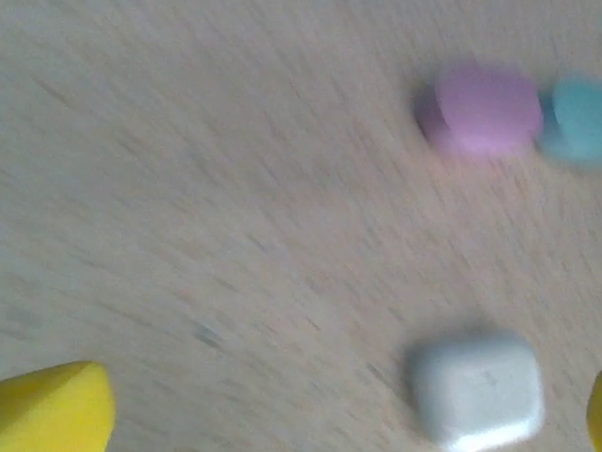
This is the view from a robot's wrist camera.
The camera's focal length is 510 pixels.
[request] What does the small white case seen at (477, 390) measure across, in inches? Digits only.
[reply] 2.3
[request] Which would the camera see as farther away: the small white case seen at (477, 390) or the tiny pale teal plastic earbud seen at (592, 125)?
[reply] tiny pale teal plastic earbud
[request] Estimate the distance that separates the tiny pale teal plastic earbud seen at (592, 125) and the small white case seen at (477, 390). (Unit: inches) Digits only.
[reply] 5.8
